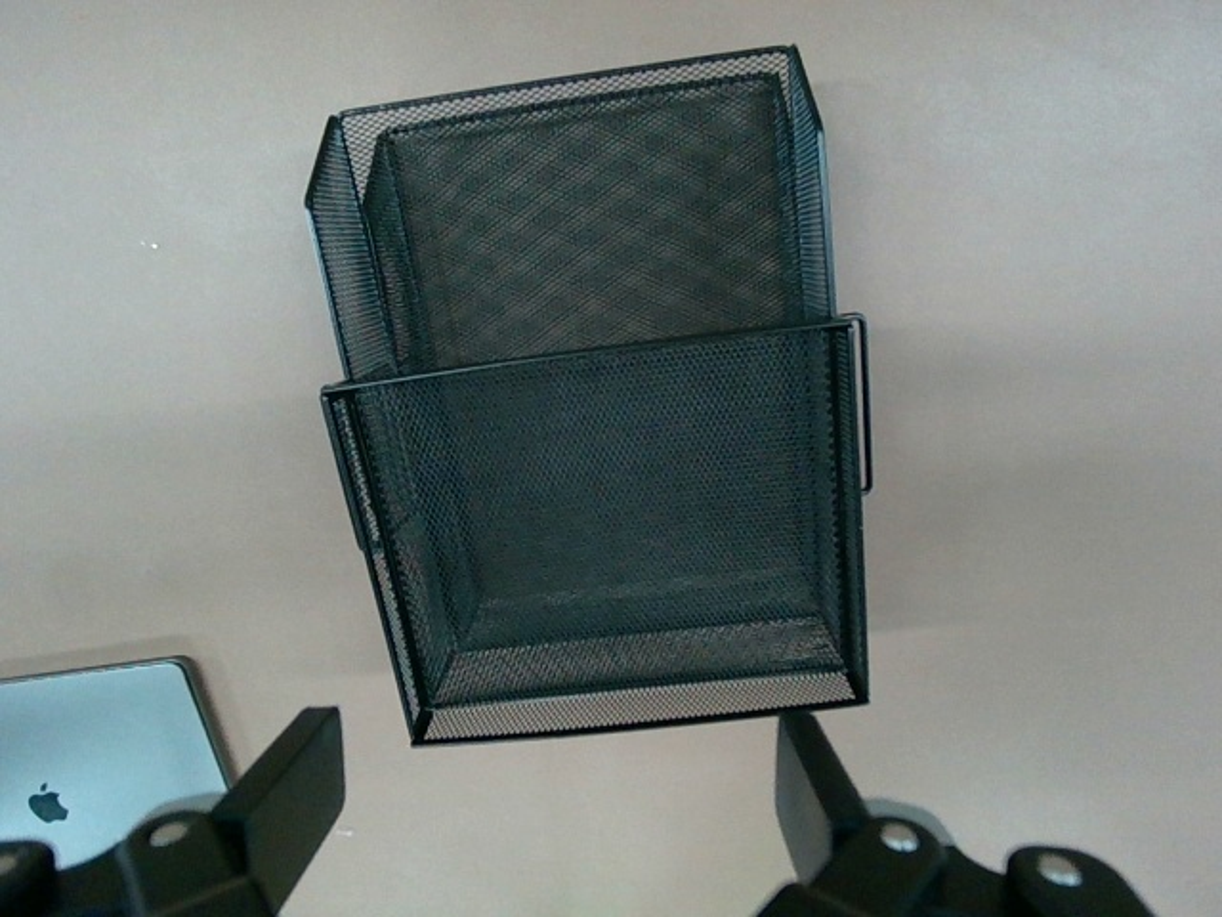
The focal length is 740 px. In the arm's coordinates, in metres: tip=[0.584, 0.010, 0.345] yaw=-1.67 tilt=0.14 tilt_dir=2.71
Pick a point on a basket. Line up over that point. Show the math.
Basket: pixel (596, 421)
Where the gripper would land: (618, 422)
Offset right in the image ≈ -0.014 m
Offset up in the image ≈ 0.003 m
Image right, in the arm's axes = (cos(yaw), sin(yaw)) = (cos(-1.67), sin(-1.67)) = (-0.099, -0.995)
Image up, in the arm's axes = (-sin(yaw), cos(yaw)) = (0.995, -0.099)
Move = offset right × image right + offset up × image up = -0.014 × (-0.099, -0.995) + 0.003 × (0.995, -0.099) = (0.004, 0.014) m
Goal = tip + move = (0.584, 0.010) + (0.004, 0.014) = (0.588, 0.024) m
Distance to move = √(0.004² + 0.014²) = 0.015 m
Lined up before moving (within 0.02 m)? 0.015 < 0.02, so yes
